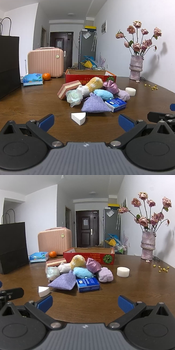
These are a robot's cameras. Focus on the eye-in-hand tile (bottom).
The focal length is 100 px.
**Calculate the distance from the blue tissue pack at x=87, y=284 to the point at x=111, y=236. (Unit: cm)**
approx 273 centimetres

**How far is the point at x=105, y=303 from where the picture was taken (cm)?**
27 centimetres or so.

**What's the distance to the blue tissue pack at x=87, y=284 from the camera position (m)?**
It's about 0.33 metres away.

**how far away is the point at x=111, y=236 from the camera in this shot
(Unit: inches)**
Around 111 inches.

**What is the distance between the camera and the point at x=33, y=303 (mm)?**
Approximately 84 millimetres.

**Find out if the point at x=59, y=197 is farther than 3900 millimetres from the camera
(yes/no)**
no

